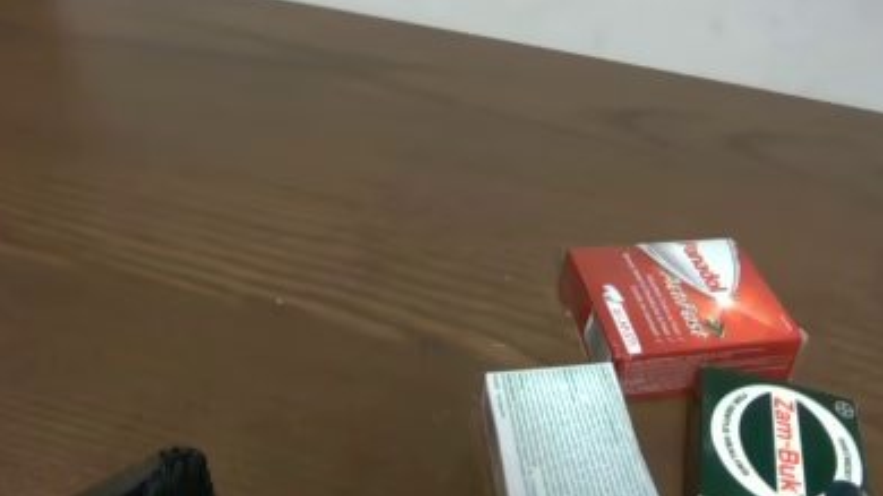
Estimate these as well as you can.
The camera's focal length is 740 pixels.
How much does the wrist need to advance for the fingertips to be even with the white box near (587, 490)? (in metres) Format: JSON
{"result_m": 0.108}
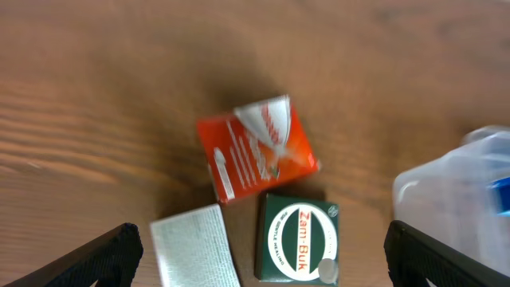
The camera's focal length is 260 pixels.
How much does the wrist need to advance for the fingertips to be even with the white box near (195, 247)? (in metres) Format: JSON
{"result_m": 0.058}
